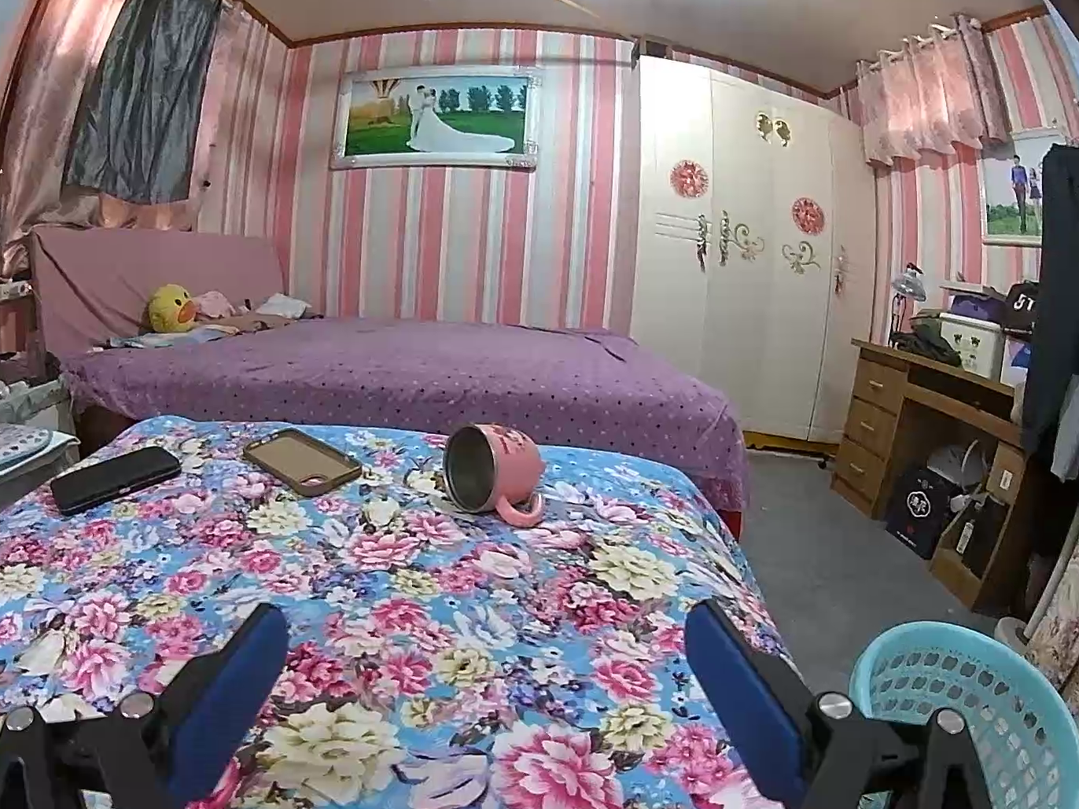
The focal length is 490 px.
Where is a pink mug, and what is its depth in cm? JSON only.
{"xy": [492, 476], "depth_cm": 41.2}
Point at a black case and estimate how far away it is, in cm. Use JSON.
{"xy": [114, 479], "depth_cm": 39.9}
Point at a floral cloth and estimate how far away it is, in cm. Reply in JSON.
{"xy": [404, 613], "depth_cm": 29.2}
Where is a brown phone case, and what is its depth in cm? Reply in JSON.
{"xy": [303, 460], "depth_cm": 49.5}
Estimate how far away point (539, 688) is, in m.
0.235
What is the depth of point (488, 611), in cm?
30.1
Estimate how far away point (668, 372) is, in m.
1.380
